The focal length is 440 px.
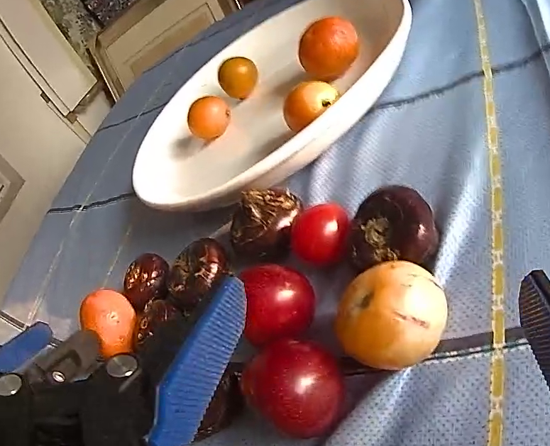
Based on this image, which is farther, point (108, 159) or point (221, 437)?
point (108, 159)

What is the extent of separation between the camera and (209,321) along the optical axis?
0.102 metres

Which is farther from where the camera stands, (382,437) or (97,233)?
(97,233)

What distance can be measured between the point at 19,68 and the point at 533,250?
64.06 inches

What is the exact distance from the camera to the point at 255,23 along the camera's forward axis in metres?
0.559

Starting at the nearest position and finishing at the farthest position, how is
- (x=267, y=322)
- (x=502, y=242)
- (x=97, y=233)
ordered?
(x=502, y=242) → (x=267, y=322) → (x=97, y=233)

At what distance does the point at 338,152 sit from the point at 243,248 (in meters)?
0.085

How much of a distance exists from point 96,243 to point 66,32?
1.407m

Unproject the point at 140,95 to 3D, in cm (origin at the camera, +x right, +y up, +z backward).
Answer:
(-23.0, 19.8, -67.7)

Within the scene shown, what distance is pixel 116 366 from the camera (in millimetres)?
84

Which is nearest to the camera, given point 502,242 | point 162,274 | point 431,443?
point 431,443

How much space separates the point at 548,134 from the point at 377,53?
0.526 ft

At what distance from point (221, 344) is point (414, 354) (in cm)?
7.3

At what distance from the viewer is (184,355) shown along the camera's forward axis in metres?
0.088

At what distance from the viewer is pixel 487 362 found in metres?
0.140

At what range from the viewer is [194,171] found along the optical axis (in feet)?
1.158

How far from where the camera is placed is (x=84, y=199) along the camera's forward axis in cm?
52.5

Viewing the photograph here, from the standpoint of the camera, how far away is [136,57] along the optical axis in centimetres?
141.5

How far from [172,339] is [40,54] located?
1.647 meters

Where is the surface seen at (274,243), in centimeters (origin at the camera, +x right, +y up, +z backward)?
(-0.1, -1.1, -23.4)

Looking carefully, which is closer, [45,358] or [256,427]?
[256,427]

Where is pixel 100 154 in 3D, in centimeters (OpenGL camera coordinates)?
(-26.1, 9.0, -60.3)

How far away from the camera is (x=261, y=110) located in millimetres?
356
